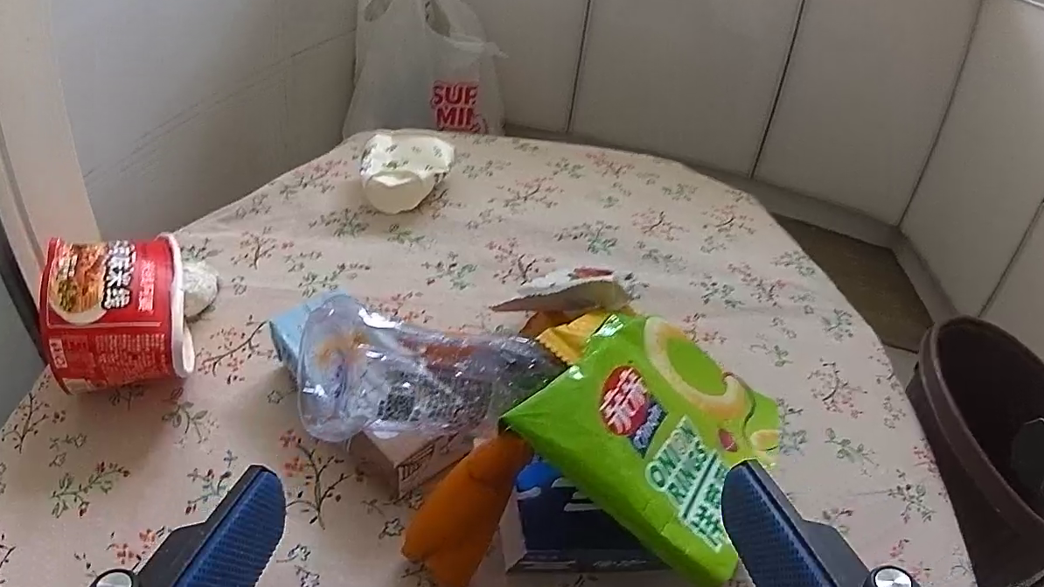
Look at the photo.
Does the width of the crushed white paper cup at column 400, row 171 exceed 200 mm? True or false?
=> False.
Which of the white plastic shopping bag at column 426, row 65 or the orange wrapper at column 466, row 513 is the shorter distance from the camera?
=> orange wrapper
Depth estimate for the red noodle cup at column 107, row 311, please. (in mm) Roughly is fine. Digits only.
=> 223
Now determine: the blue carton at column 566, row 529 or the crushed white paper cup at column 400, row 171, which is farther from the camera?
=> crushed white paper cup
